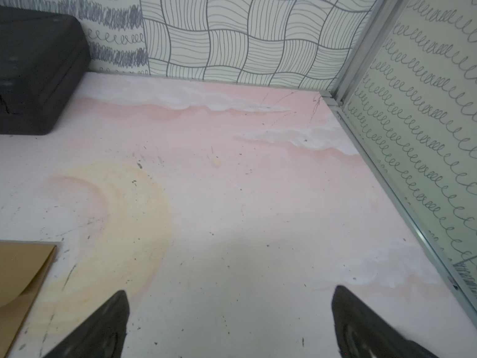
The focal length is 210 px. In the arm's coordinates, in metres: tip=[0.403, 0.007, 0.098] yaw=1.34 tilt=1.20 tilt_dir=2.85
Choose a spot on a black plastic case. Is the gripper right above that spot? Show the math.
Black plastic case: at (11, 56)
Where the gripper would land: (212, 332)
Gap right in the image ≈ -0.228 m
Gap up in the image ≈ 0.204 m
Image right, in the arm's axes = (cos(yaw), sin(yaw)) = (cos(1.34), sin(1.34)) = (0.229, 0.973)
Image up, in the arm's axes = (-sin(yaw), cos(yaw)) = (-0.973, 0.229)
Move = gap right × image right + gap up × image up = -0.228 × (0.229, 0.973) + 0.204 × (-0.973, 0.229) = (-0.251, -0.175) m
New position = tip + move = (0.403, 0.007) + (-0.251, -0.175) = (0.152, -0.168) m
Length of the move = √((-0.251)² + (-0.175)²) = 0.306 m
Lined up (within 0.02 m)? 0.306 ≥ 0.02, so no
